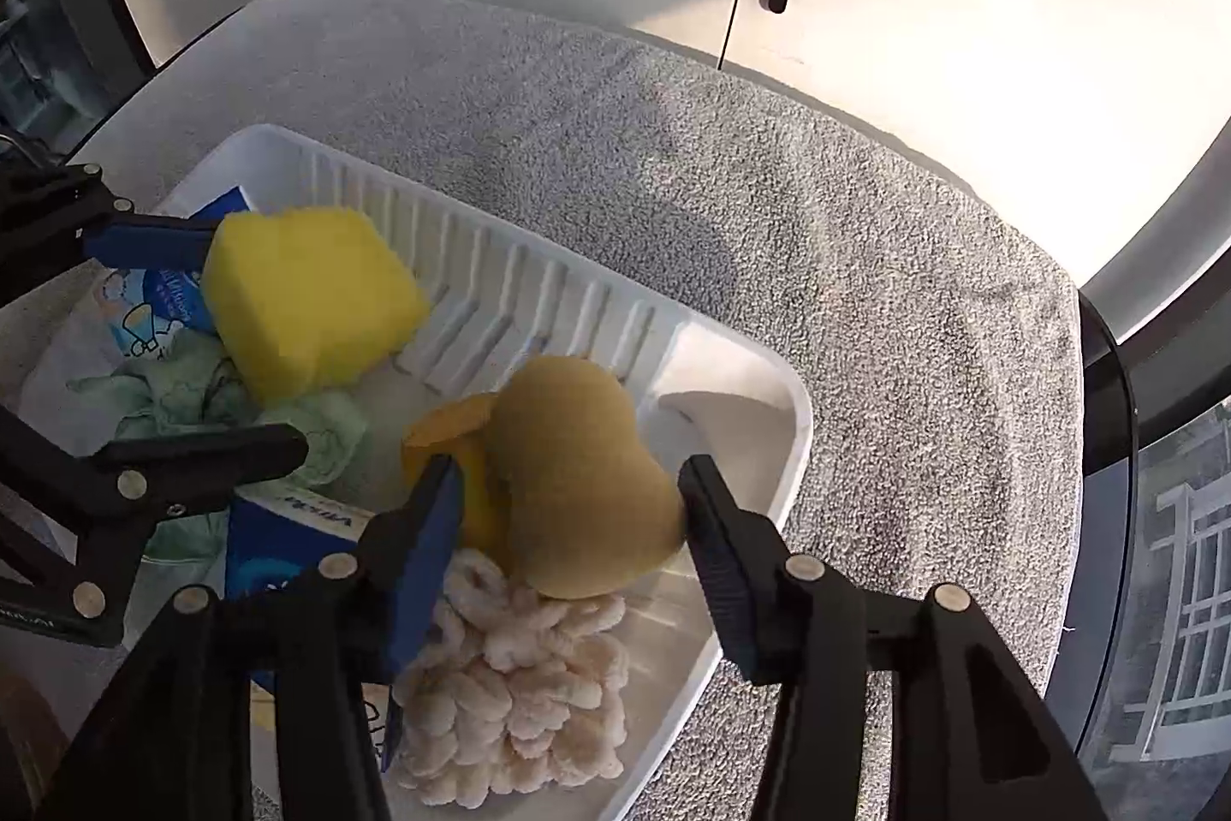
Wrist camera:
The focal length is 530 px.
- I'm trying to figure out if the green cloth @ x=183, y=390 or the tan gourd-shaped sponge @ x=597, y=514 is closer to the camera. Which?
- The tan gourd-shaped sponge
- Hey, how wide's the tan gourd-shaped sponge @ x=597, y=514?
- 3.2 centimeters
